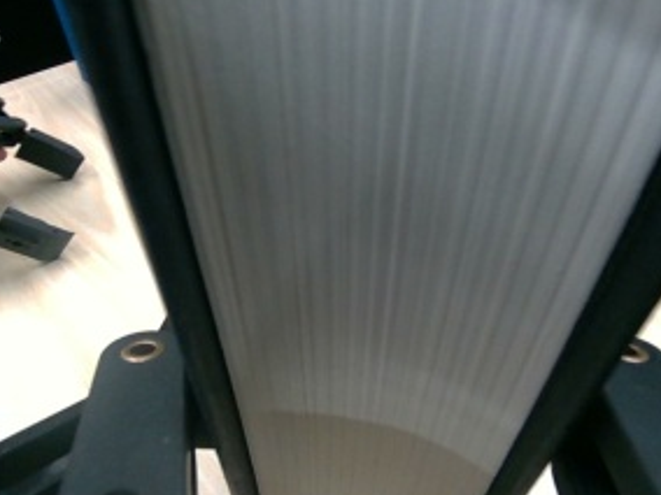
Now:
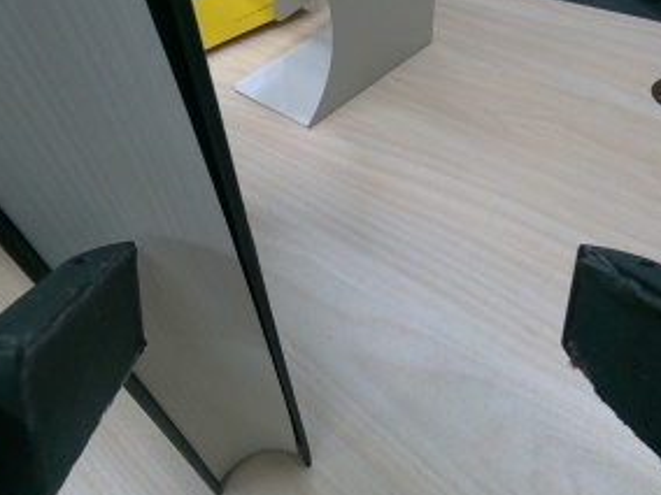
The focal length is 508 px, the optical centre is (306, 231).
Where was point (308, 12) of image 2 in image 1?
hidden
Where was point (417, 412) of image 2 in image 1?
out of view
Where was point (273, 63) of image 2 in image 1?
hidden
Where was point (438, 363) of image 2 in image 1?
hidden
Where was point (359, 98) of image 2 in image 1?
hidden
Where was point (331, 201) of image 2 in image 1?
hidden
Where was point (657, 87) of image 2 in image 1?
out of view
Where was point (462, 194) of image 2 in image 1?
hidden
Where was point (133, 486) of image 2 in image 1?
out of view
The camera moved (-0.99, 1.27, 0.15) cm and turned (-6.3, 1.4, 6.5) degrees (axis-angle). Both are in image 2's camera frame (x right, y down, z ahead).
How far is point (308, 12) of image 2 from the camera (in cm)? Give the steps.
Match in image 1: hidden, so can't triangulate
Estimated depth ≈ 44.4 cm
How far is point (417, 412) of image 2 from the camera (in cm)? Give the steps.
Match in image 1: out of view, so can't triangulate
Estimated depth ≈ 20.2 cm
